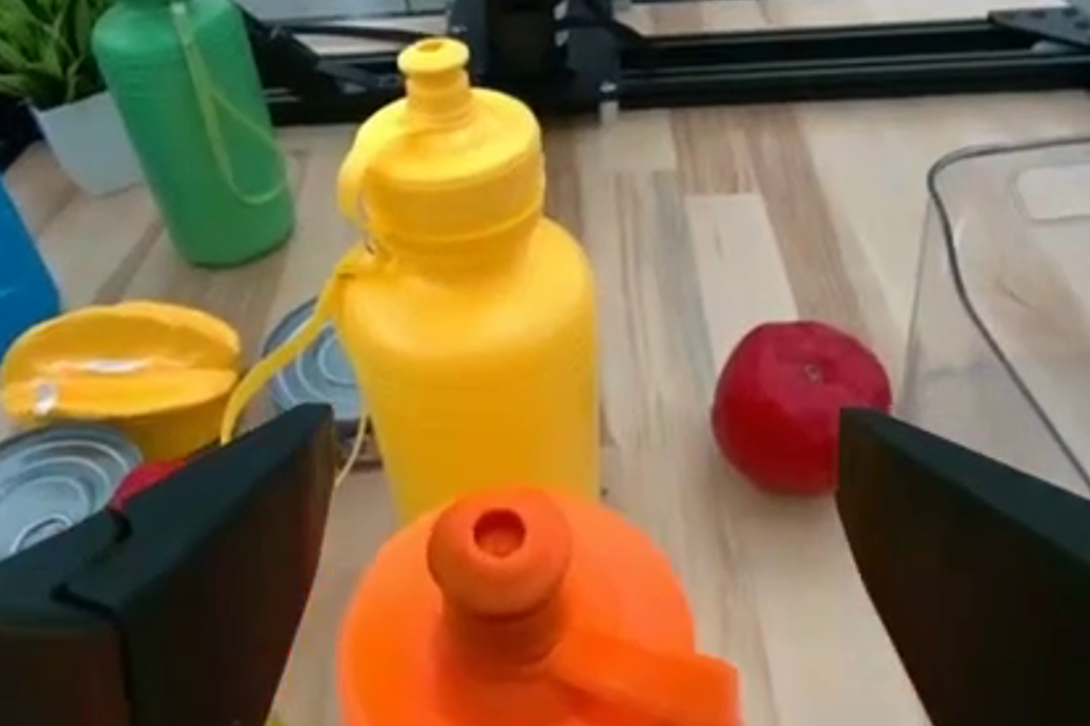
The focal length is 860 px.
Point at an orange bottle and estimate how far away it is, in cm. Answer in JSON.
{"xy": [517, 616], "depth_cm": 9.5}
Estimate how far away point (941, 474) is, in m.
0.08
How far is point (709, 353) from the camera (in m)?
0.40
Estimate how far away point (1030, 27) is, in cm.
58.0
